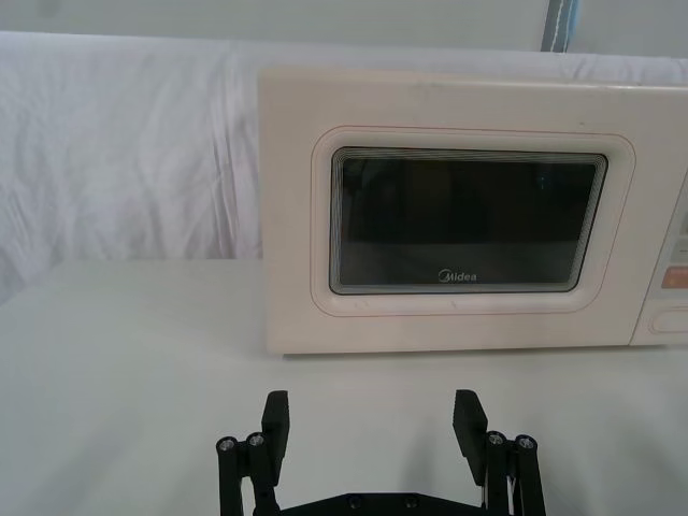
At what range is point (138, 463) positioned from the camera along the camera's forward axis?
11.64 inches

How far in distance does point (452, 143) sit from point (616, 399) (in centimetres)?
25.8

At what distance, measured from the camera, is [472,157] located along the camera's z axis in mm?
330

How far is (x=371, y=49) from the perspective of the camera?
61.6cm

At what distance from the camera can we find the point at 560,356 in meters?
0.410

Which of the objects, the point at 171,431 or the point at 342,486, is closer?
the point at 342,486

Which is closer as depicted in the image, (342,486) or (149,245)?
(342,486)

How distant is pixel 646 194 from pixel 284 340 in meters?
0.331

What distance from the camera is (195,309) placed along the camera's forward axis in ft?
1.615

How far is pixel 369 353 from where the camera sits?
16.20 inches

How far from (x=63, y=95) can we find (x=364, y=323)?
0.549 m

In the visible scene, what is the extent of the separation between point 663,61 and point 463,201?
1.890 ft

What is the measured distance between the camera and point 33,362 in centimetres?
39.7

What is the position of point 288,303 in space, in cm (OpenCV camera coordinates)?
(-5.0, 3.8, 36.3)

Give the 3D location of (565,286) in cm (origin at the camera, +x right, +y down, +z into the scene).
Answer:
(20.1, 2.5, 38.9)

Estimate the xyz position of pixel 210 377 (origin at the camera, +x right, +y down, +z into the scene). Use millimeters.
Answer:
(-123, 107, 381)

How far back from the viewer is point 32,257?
67.0cm

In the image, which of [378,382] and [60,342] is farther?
[60,342]

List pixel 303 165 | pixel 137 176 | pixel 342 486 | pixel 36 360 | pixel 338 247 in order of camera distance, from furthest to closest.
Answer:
pixel 137 176, pixel 36 360, pixel 338 247, pixel 303 165, pixel 342 486

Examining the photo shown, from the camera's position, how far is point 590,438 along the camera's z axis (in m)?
0.320

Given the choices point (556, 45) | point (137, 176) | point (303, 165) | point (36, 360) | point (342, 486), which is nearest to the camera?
point (342, 486)

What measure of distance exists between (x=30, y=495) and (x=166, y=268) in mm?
358

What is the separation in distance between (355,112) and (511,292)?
0.214 metres
